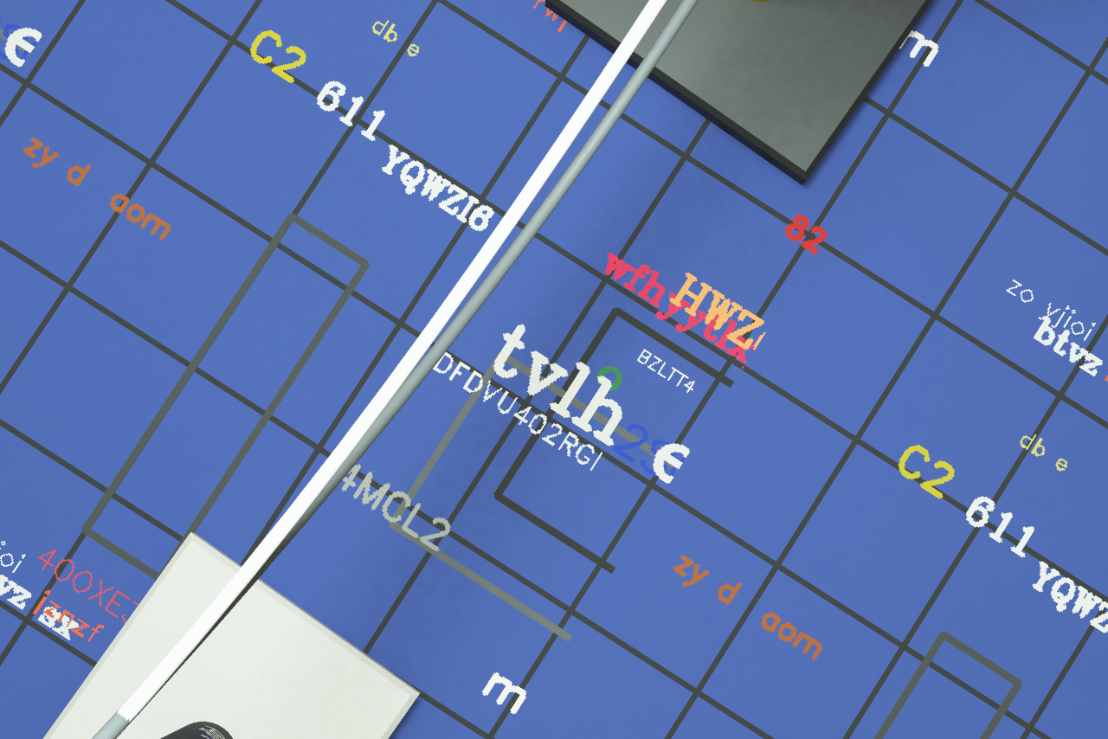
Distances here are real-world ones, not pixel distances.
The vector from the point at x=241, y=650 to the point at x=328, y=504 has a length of 5.7 centimeters.
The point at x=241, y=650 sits 83.3 centimeters from the camera.
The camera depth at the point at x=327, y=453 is 85.4 centimeters.
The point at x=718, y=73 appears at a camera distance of 85.2 centimeters.
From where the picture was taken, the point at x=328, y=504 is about 85.2 centimeters away.
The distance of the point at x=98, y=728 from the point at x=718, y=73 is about 29.8 centimeters.
